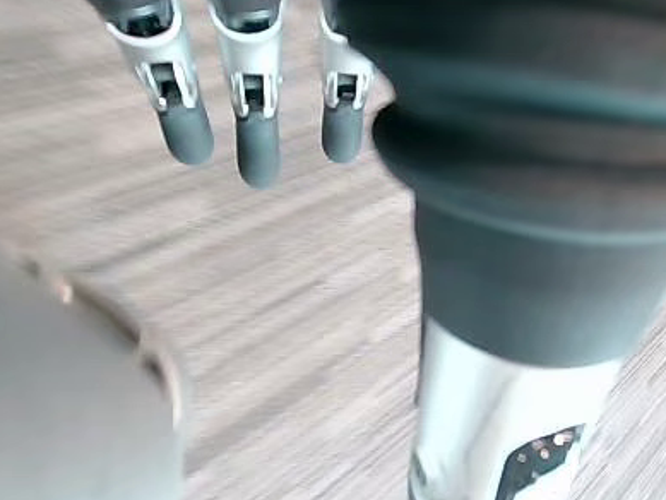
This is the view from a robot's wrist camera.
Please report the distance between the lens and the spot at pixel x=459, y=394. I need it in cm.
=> 8.8 cm
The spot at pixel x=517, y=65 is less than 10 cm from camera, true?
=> yes
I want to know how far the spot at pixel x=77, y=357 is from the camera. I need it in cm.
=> 19.7 cm
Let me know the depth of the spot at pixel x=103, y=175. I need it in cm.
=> 59.6 cm
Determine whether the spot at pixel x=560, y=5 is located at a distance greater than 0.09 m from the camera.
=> no
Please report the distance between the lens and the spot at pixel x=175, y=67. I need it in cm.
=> 15.3 cm
